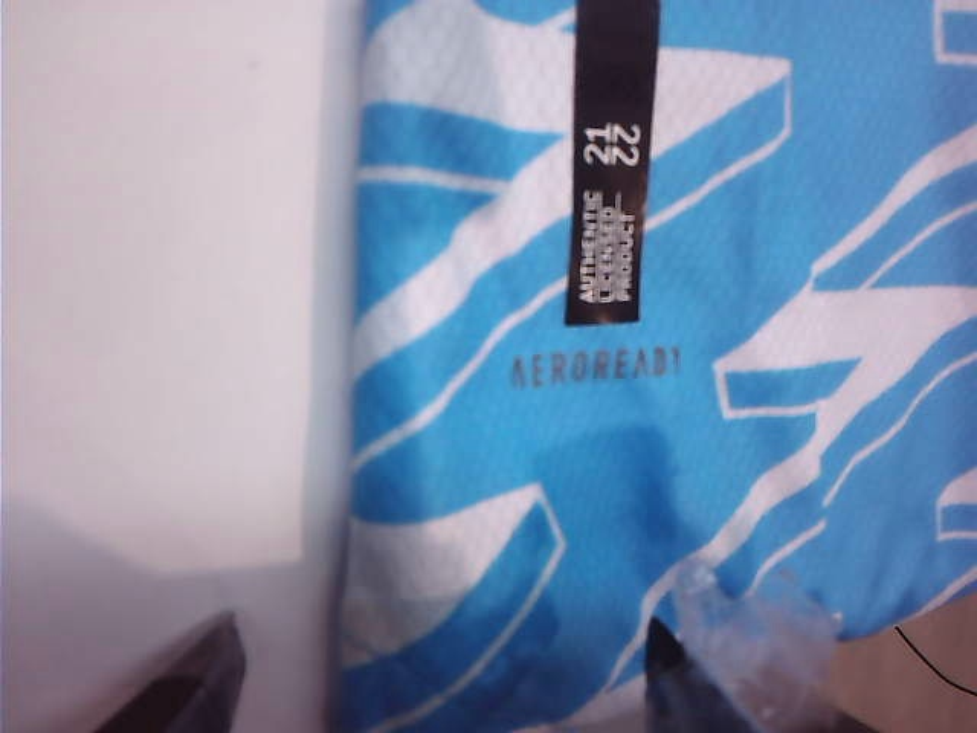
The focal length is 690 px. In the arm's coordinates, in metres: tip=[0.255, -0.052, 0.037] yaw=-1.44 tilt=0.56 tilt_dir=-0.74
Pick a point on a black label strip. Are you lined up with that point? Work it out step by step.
Black label strip: pixel (611, 161)
Going straight down, the gripper lands at: (404, 603)
Offset right in the image ~ 0.036 m
Offset up in the image ~ 0.069 m
Image right, in the arm's axes = (cos(yaw), sin(yaw)) = (cos(-1.44), sin(-1.44)) = (0.130, -0.991)
Image up, in the arm's axes = (-sin(yaw), cos(yaw)) = (0.991, 0.130)
Move = offset right * image right + offset up * image up = 0.036 * (0.130, -0.991) + 0.069 * (0.991, 0.130) = (0.073, -0.027) m
Goal = tip + move = (0.255, -0.052) + (0.073, -0.027) = (0.328, -0.079) m
Distance to move = sqrt(0.073**2 + (-0.027)**2) = 0.078 m
Lined up (within 0.02 m)? 0.078 >= 0.02, so no
